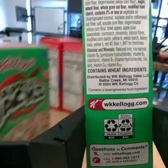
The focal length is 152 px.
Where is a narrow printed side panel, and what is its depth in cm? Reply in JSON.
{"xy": [118, 112], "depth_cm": 8.9}
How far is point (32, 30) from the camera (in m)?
4.628
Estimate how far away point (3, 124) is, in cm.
14.2
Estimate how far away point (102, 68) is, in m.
0.087
